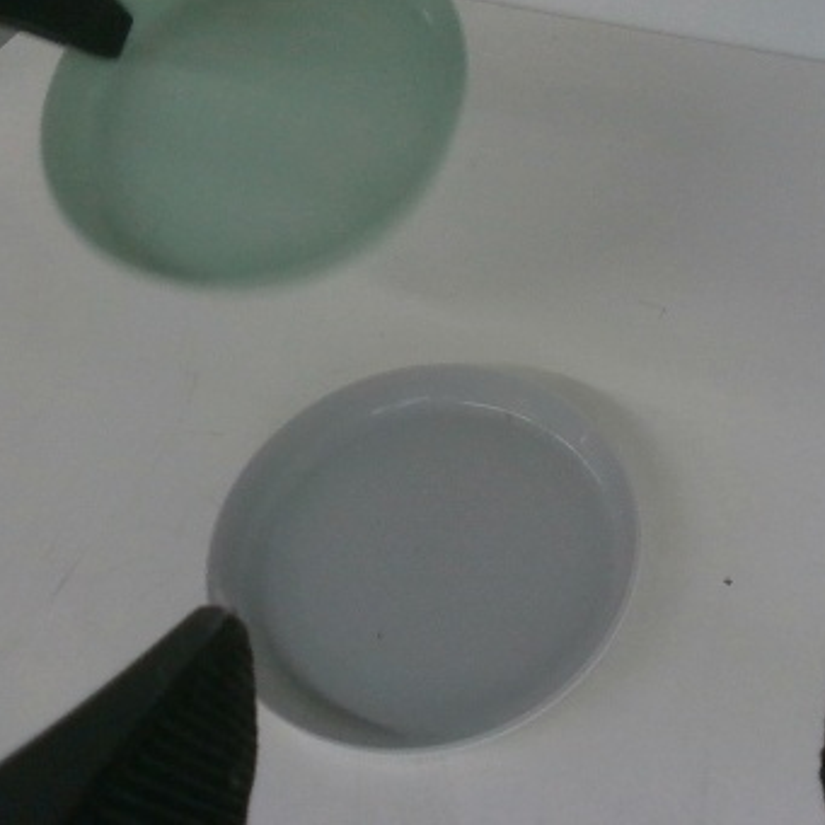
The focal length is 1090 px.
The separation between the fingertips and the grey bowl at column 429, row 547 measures 36cm.
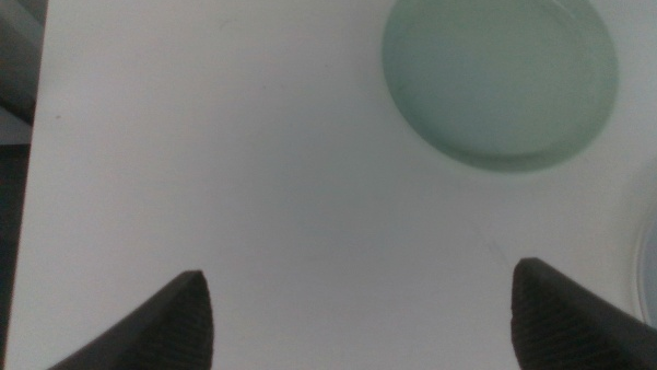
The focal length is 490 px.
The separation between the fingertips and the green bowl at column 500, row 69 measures 33cm.
